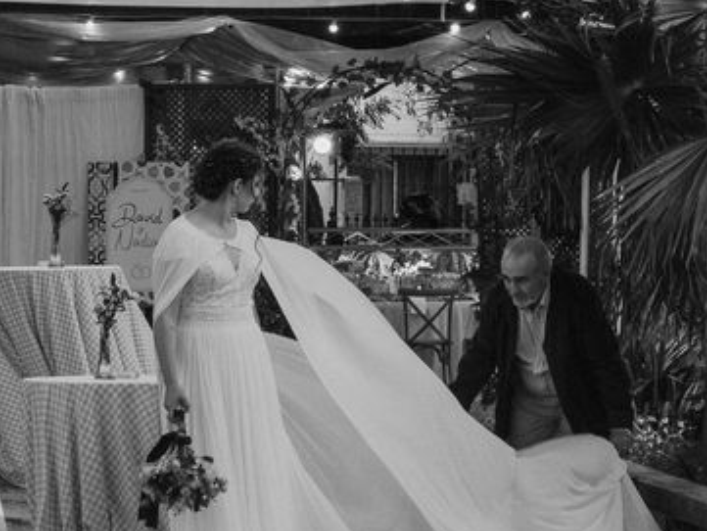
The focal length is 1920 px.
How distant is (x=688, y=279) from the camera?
321 inches

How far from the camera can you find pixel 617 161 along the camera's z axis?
857 cm

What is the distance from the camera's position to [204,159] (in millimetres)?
7758

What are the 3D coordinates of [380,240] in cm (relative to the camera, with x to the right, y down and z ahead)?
(23, -22, 1640)

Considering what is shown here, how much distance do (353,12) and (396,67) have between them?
2.84m

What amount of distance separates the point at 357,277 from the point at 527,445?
5.85 meters

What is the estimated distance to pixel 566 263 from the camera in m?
10.8

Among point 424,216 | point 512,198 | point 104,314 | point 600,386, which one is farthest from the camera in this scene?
point 424,216

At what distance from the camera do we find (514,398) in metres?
8.45

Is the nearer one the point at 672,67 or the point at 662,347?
the point at 672,67

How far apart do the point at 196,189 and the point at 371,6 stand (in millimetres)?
6764

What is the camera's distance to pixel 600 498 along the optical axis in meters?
8.04

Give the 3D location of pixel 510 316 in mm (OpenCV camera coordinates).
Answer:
(668, 218, 8247)

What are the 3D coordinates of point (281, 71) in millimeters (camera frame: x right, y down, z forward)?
(-533, -1426, 14090)

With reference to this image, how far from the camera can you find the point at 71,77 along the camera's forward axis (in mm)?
14554

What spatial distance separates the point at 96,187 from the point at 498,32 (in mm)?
3611

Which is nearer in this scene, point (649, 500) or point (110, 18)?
point (649, 500)

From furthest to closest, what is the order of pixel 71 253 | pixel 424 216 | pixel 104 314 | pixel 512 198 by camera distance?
pixel 424 216 → pixel 71 253 → pixel 512 198 → pixel 104 314

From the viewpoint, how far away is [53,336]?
38.5ft

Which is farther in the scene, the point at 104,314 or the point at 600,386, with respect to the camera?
the point at 104,314

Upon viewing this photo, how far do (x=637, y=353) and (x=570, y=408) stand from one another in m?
2.19

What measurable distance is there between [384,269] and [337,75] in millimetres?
3093

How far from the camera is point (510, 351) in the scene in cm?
827
